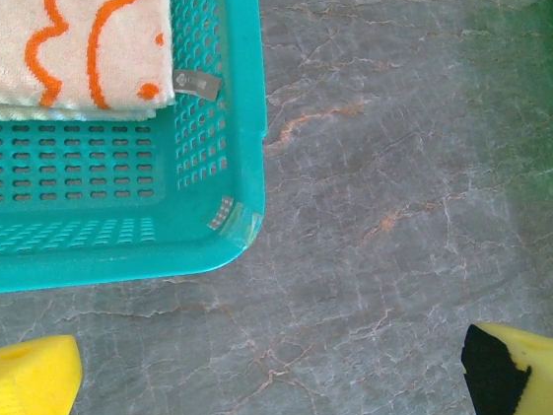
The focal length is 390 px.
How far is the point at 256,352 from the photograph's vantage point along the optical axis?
281mm

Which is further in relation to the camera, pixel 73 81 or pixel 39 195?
pixel 39 195

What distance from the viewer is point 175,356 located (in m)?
0.263

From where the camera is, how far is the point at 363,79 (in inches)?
13.16

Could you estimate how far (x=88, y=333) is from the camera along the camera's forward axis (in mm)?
247

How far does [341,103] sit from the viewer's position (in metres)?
0.325

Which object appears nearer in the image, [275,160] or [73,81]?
[73,81]

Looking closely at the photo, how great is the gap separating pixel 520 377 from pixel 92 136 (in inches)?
10.31

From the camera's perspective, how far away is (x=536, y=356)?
73 millimetres

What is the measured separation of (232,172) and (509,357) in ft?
0.449

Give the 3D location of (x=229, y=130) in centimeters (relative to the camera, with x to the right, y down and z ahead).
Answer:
(-2.3, -3.8, 19.1)

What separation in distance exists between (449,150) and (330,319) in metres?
0.189

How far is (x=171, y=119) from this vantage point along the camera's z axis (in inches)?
10.42

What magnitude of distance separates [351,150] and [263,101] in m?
0.151

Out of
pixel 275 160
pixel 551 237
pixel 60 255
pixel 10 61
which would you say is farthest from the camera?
pixel 551 237

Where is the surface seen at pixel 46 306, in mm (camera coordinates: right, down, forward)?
(-146, 63, 241)

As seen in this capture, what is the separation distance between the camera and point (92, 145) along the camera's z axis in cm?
25.6

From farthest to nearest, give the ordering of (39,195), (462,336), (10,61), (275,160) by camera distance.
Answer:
(462,336) > (275,160) > (39,195) > (10,61)

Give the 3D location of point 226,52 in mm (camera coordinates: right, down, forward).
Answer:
(-25, -77, 192)

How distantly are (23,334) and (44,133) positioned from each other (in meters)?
0.128

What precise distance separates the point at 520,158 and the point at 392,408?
10.41 inches

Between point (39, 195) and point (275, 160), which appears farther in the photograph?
point (275, 160)

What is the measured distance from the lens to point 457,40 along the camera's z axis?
37.4 centimetres
